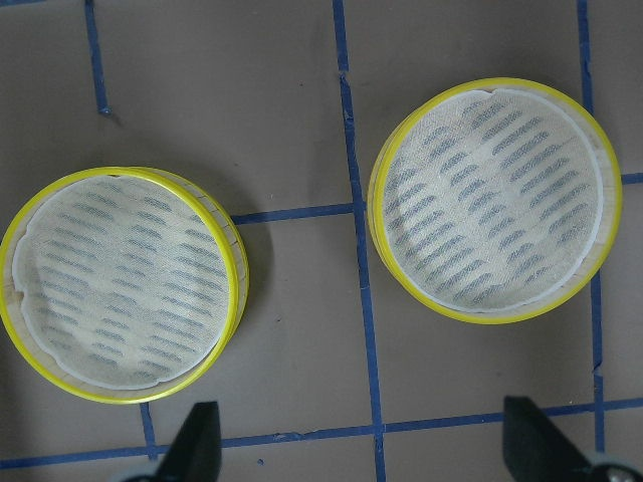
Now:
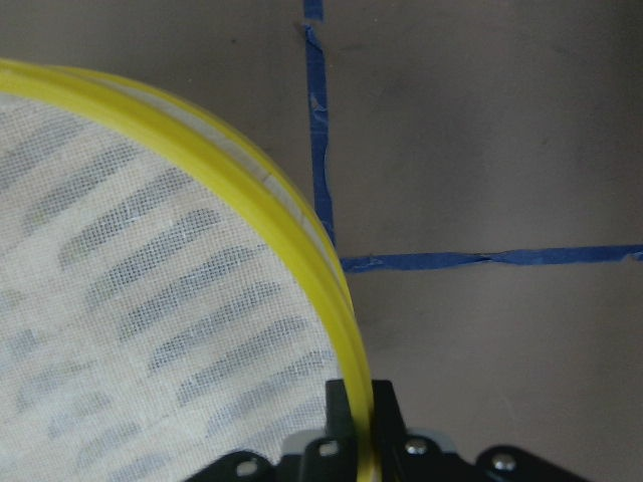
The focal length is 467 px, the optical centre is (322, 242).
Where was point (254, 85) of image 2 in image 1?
[312, 107]
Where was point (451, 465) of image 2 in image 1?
on the gripper
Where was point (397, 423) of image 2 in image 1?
on the gripper
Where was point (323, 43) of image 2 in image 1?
[348, 82]
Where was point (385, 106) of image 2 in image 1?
[384, 114]
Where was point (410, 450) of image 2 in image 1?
on the gripper
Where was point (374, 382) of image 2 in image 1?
on the gripper
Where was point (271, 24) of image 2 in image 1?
[321, 74]
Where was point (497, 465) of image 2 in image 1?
on the gripper
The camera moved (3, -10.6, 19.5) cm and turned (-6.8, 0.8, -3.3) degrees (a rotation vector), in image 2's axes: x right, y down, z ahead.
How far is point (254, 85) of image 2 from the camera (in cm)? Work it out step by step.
In image 1: (312, 107)
Lens distortion: small
Without the rotation = (312, 107) rotated by (6.8, -0.8, 3.3) degrees = (315, 44)
Shift in x = 315 - 254 = 61 px
Pixels from centre = 315 - 322 = -7 px
Depth = (focal length × move right - pixels from centre × move ahead) / shift = (467 × 3 - (-7) × 19.5) / 61 = (1401 - (-136.5)) / 61 = 1537.5 / 61 = 25.2 cm
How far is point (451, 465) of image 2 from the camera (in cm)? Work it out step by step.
In image 1: it moves with the camera, so can't triangulate
Depth ≈ 10.8 cm
